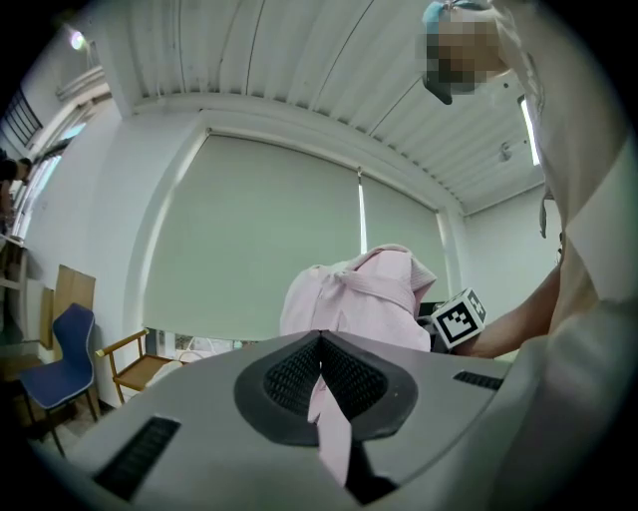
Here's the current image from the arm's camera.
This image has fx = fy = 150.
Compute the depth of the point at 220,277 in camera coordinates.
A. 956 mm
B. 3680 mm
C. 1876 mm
A
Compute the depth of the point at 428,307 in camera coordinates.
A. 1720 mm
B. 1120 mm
B
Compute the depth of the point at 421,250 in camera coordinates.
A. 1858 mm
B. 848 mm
A
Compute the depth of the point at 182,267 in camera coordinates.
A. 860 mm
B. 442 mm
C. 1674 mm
A
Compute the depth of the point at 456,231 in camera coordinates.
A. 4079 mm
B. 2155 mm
B
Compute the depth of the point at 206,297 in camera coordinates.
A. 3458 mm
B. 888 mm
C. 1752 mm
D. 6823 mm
B
